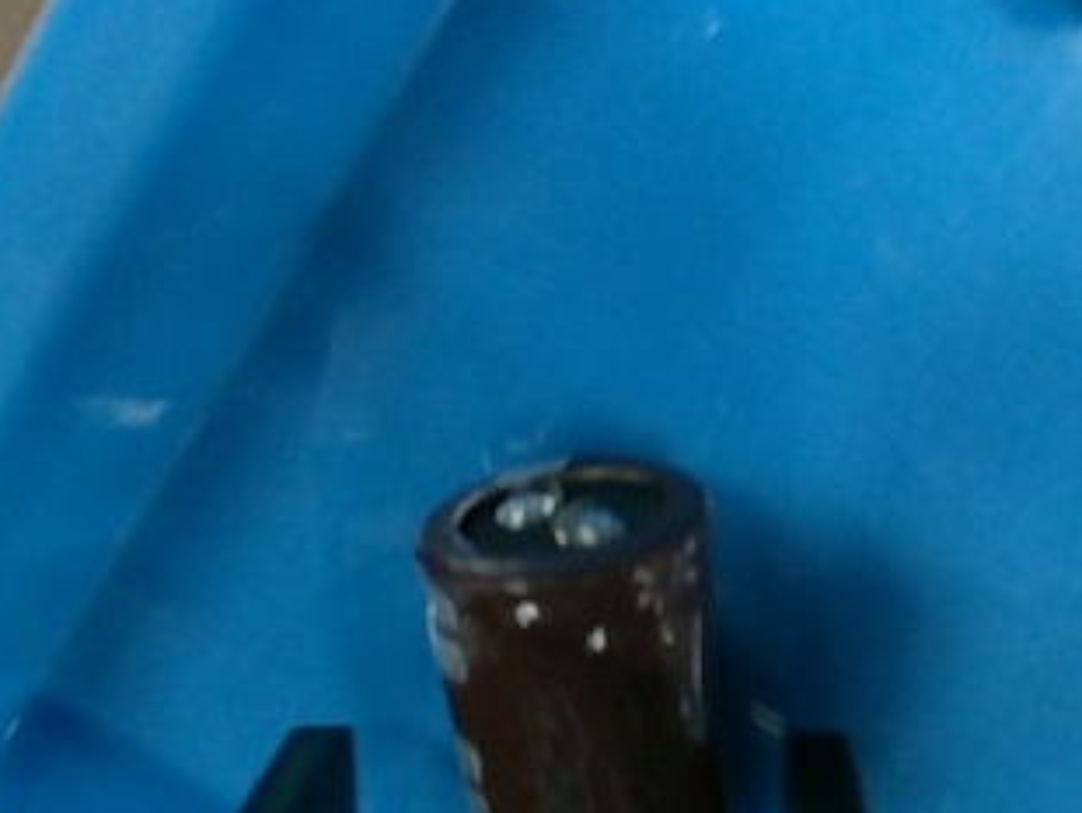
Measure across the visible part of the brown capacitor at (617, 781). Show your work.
Real size ≈ 2.5 cm
Endpoints: (467, 799), (721, 769)
Size in pixels = √((721 - 467)² + (799 - 769)²) = 256 px
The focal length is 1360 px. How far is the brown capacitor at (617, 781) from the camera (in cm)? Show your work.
Distance = focal length × real size / size in pixels = 1360 × 2.5 / 256 = 13.3 cm
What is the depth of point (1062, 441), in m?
0.142
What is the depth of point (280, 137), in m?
0.126
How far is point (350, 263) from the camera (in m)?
0.142
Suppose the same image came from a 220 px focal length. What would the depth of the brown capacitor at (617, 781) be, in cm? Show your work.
Distance = focal length × real size / size in pixels = 220 × 2.5 / 256 = 2.1 cm
